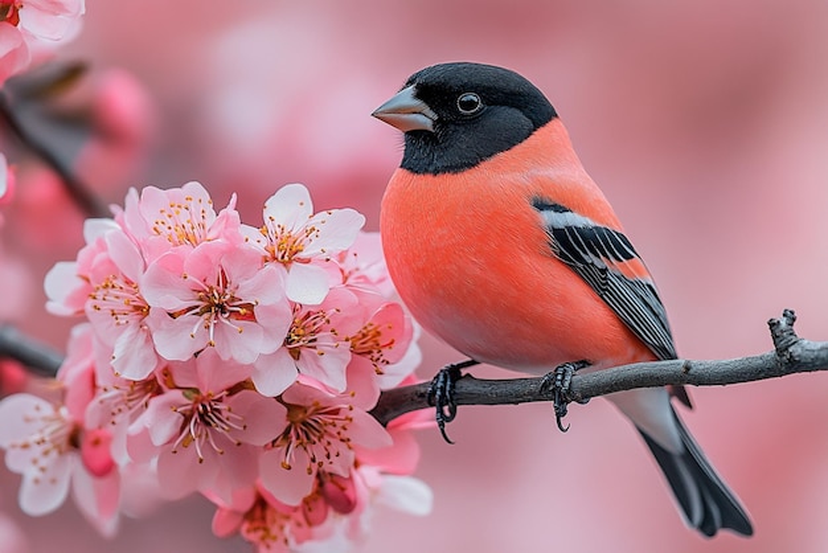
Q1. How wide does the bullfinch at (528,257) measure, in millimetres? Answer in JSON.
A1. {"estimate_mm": 58}

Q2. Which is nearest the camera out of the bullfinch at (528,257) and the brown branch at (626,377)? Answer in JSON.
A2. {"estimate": "brown branch"}

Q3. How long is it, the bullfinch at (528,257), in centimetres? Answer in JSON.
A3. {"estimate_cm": 15.2}

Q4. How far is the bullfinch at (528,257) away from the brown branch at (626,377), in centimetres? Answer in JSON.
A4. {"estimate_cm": 8.2}

